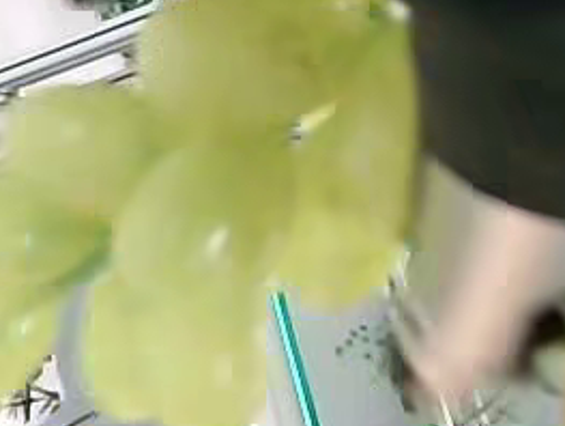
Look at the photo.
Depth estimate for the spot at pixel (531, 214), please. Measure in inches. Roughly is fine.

around 3 in

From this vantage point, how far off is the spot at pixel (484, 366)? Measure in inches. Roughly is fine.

around 3 in

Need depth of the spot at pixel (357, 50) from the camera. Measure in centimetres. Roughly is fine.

around 9 cm

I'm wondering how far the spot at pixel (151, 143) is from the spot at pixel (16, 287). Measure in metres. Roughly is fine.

around 0.03 m

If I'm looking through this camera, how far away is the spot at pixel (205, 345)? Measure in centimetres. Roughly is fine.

around 10 cm

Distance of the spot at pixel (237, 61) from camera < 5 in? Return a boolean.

true

